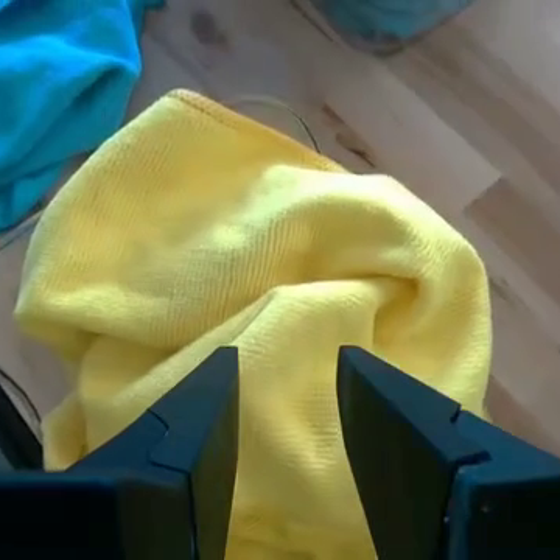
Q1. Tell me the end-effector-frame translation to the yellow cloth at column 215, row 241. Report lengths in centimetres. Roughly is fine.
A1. 2 cm to the left, 0 cm up and 8 cm forward, relative to the hand.

